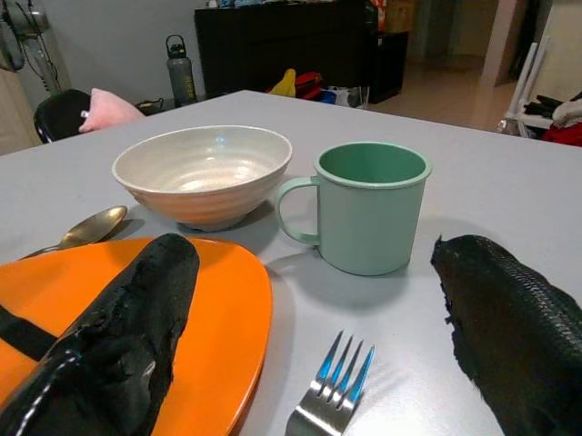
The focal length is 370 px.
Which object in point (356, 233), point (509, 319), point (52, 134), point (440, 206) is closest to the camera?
point (509, 319)

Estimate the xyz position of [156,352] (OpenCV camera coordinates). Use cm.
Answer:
(-2.5, 2.6, 6.9)

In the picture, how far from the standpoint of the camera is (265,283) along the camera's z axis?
0.252 meters

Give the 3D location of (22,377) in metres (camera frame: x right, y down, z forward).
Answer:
(-0.151, 0.091, 0.209)

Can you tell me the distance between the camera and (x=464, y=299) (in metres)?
0.086

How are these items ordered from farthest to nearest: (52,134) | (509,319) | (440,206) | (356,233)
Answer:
(52,134), (440,206), (356,233), (509,319)

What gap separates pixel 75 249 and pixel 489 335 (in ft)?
1.017

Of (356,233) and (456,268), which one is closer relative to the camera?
(456,268)

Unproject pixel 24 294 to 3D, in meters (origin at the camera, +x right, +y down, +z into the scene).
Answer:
(-0.190, 0.057, 0.265)

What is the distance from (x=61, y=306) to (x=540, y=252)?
14.29 inches

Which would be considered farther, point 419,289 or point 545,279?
point 419,289

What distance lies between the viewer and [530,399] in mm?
64

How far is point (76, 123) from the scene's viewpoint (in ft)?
2.833

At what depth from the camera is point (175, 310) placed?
0.269 ft

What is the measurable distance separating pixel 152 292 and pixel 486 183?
16.05 inches

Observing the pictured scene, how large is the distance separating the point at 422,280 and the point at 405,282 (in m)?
0.013

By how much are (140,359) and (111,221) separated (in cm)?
31.2

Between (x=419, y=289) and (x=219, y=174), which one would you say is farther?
(x=219, y=174)

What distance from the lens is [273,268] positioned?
294mm

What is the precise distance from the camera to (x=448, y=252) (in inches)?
3.70

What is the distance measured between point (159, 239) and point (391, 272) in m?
0.221

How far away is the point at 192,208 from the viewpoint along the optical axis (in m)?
0.287

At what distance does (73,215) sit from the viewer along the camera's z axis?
37.8 cm
